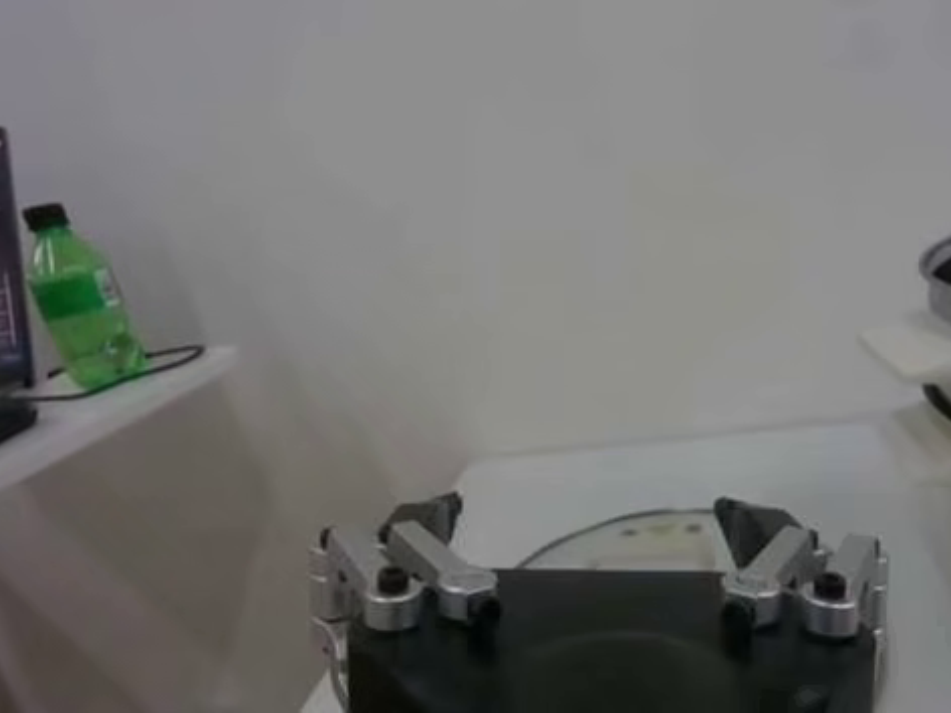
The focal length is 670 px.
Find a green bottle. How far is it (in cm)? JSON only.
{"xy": [83, 295], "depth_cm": 58.1}
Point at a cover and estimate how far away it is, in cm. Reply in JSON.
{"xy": [615, 542], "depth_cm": 54.3}
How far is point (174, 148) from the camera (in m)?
0.749
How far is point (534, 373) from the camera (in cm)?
74.7
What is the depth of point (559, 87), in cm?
64.5
